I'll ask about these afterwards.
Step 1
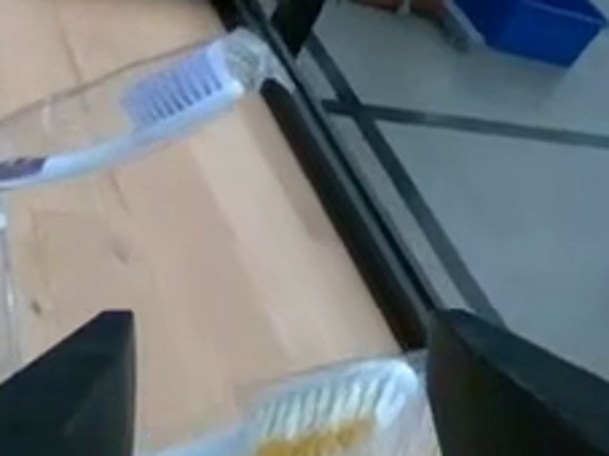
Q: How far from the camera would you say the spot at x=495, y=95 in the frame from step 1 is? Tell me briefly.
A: Around 2.789 meters.
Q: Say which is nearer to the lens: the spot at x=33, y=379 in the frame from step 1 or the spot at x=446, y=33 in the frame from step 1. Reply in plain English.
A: Looks like the spot at x=33, y=379 in the frame from step 1.
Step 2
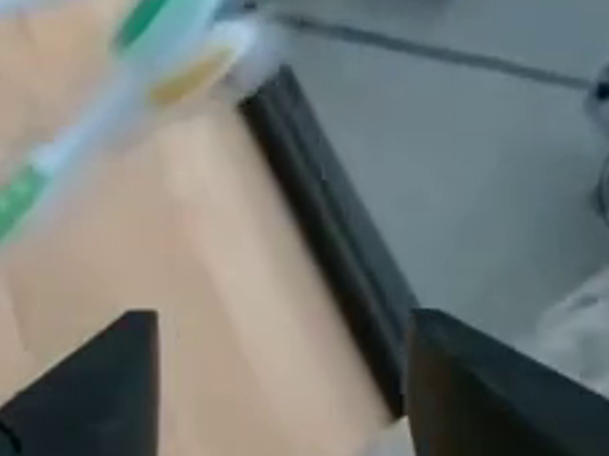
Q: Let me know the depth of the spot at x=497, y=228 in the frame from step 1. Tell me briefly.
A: Somewhere near 2.220 meters.
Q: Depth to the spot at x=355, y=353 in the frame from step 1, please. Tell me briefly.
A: I'd say 0.391 meters.
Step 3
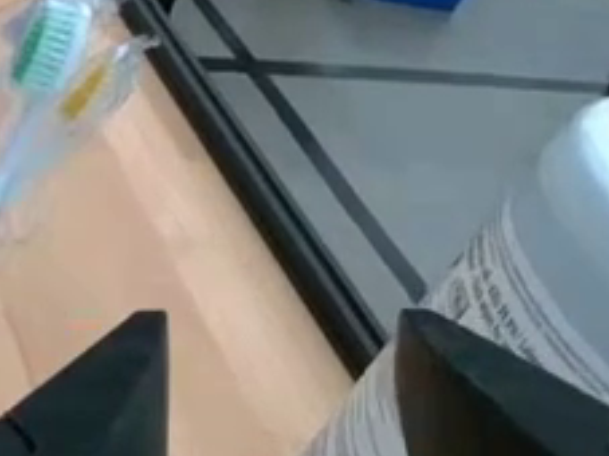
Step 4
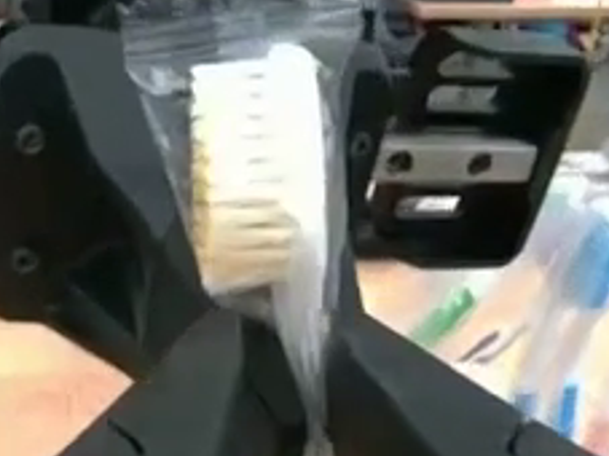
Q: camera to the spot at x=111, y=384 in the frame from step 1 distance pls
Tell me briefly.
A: 0.086 meters, roughly.
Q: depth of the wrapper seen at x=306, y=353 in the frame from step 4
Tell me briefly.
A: Estimated at 0.110 meters.
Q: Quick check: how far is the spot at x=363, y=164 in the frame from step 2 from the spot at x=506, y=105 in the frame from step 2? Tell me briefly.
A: I get 0.884 meters.
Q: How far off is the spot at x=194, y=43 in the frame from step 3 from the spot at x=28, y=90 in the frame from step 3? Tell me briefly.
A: That's roughly 2.163 meters.
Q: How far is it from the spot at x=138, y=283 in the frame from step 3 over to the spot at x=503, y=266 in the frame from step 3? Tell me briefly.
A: About 0.228 meters apart.
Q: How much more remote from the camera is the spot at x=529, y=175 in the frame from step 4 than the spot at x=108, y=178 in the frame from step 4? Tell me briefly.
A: It's 0.074 meters farther away.
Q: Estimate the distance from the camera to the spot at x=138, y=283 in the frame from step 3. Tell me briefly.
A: That's 0.421 meters.
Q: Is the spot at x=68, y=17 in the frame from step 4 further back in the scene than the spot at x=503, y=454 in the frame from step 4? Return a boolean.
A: True
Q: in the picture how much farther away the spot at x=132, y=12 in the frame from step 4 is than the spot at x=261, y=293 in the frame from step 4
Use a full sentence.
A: The spot at x=132, y=12 in the frame from step 4 is farther by 0.052 meters.
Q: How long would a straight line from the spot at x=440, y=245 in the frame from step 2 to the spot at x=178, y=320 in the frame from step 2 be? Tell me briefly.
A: Estimated: 1.838 meters.
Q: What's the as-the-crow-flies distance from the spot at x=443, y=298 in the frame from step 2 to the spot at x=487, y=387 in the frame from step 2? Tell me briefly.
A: About 1.957 meters, straight-line.
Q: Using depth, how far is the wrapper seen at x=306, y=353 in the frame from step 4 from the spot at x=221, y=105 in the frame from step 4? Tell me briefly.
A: That's roughly 0.035 meters.
